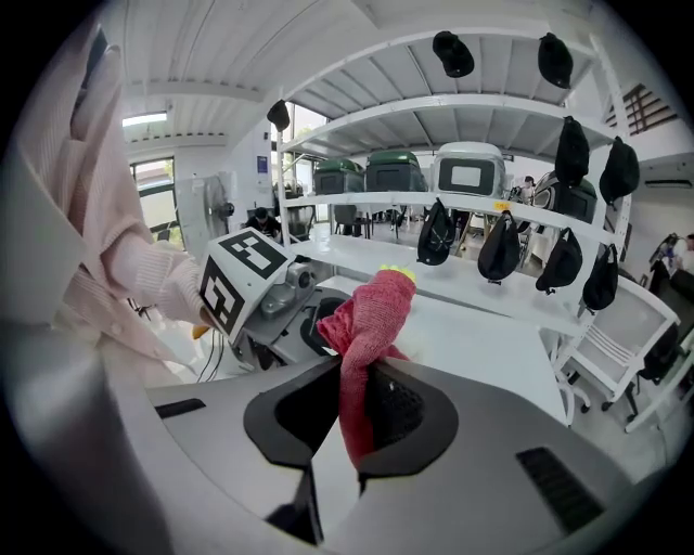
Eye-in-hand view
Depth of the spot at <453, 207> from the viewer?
~56.1cm

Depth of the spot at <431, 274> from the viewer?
~81.3cm

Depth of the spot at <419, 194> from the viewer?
~61.5cm

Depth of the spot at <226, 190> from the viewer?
~289.4cm

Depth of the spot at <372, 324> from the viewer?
~9.3cm

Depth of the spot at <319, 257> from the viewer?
~108.7cm

